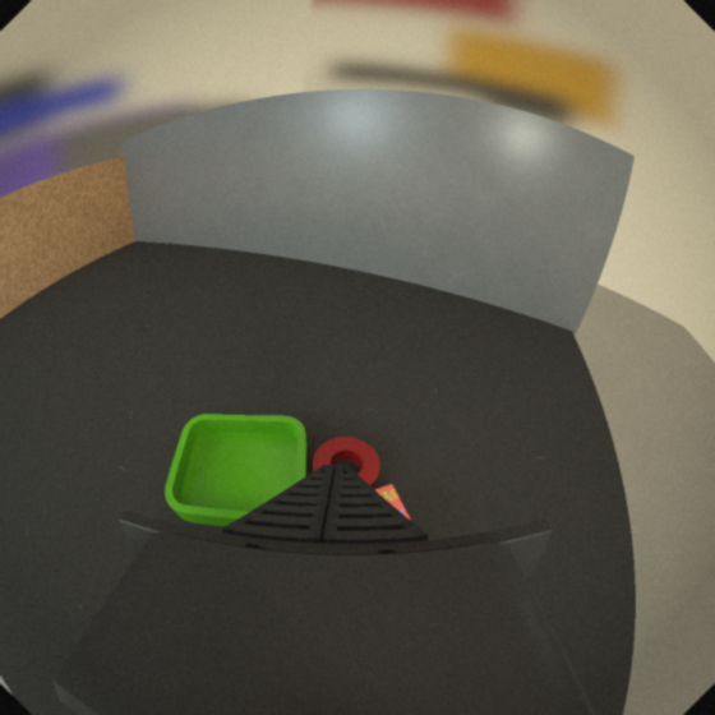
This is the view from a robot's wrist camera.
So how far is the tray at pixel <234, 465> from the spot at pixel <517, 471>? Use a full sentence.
Measured in 3D, the distance from the tray at pixel <234, 465> to the spot at pixel <517, 471> is 31 cm.
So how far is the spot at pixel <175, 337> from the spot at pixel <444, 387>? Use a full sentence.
Measured in 3D, the distance from the spot at pixel <175, 337> to the spot at pixel <444, 387> is 44 cm.
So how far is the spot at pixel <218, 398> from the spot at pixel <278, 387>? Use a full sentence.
Measured in 3D, the distance from the spot at pixel <218, 398> to the spot at pixel <278, 387> is 8 cm.
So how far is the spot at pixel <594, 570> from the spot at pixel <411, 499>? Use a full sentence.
Measured in 3D, the distance from the spot at pixel <594, 570> to the spot at pixel <411, 499> is 23 cm.
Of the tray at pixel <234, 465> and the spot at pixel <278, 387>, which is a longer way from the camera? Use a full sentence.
Comparing how far the tray at pixel <234, 465> and the spot at pixel <278, 387> are from the camera, the farther is the spot at pixel <278, 387>.
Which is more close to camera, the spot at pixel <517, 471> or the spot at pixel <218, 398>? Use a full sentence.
Looking at the spot at pixel <517, 471> and the spot at pixel <218, 398>, what sits nearer the lens is the spot at pixel <517, 471>.
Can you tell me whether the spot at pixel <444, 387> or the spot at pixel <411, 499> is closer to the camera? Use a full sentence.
Between the spot at pixel <444, 387> and the spot at pixel <411, 499>, the one that comes first in depth is the spot at pixel <411, 499>.
